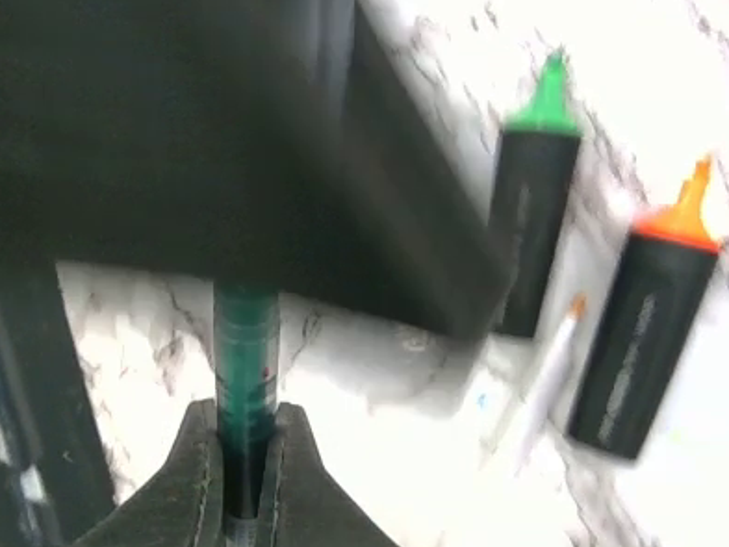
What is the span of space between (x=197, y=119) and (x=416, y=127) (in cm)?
2.7

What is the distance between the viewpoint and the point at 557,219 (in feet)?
0.844

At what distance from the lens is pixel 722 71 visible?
25.3cm

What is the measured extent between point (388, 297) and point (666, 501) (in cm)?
20.4

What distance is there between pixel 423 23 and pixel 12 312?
0.808 ft

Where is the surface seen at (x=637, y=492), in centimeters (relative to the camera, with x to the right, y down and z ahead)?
(9.0, 7.3, 24.8)

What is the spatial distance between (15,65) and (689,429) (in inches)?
9.19

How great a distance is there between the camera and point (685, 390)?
9.69 inches

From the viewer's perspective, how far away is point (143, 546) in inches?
2.97

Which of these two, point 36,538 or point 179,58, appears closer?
point 179,58

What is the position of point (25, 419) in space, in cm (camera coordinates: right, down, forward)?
(-17.4, 7.5, 35.2)

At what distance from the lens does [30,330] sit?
35.6 centimetres

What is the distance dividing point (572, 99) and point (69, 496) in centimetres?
28.4

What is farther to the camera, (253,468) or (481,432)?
(481,432)

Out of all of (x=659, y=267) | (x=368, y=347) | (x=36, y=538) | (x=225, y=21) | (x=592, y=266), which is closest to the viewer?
(x=225, y=21)

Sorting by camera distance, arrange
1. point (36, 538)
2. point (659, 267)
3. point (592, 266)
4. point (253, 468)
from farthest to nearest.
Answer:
1. point (36, 538)
2. point (592, 266)
3. point (659, 267)
4. point (253, 468)

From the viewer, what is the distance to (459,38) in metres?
0.287

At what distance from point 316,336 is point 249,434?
18.4cm

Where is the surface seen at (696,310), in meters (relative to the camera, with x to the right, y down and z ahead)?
(0.103, 0.012, 0.239)

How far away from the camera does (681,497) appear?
0.797ft

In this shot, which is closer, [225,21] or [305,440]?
[225,21]

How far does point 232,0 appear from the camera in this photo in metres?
0.066

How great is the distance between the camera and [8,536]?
34.7 cm
